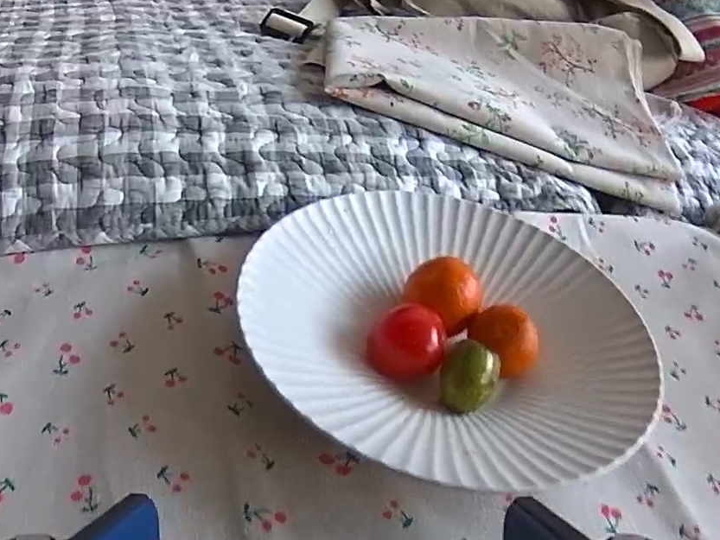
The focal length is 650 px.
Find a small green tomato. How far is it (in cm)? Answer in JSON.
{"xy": [469, 376], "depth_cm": 29.3}
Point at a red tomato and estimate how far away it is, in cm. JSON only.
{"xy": [408, 338], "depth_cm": 30.1}
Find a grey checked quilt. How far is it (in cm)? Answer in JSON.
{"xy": [39, 119], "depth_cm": 35.9}
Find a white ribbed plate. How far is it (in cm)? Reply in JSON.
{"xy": [564, 437], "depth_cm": 27.3}
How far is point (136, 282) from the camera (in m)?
0.344
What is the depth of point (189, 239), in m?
0.371
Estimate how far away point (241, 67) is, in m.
0.459
